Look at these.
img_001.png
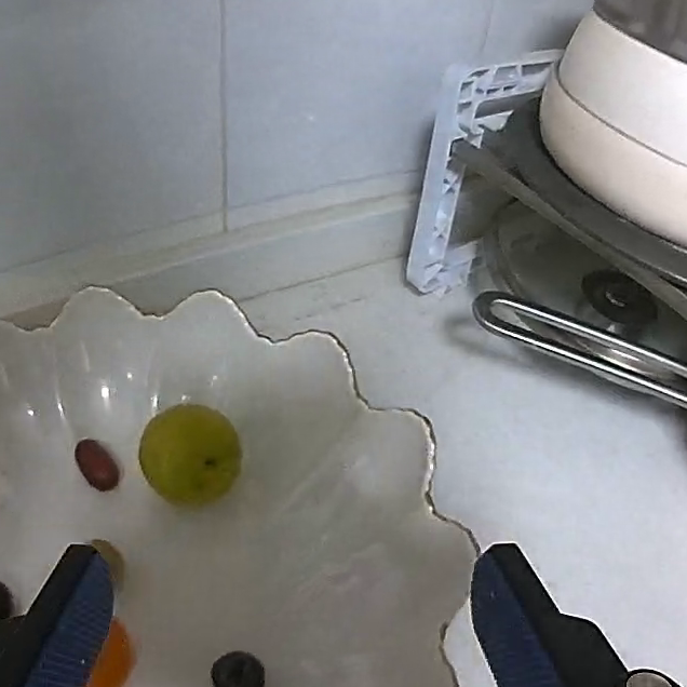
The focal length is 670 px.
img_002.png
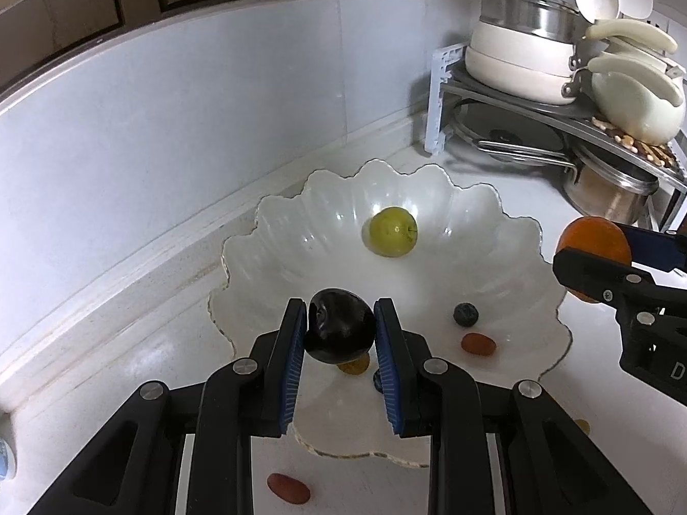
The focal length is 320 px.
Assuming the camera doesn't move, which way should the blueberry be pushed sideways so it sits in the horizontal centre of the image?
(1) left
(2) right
1
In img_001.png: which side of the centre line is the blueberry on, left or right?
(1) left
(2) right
1
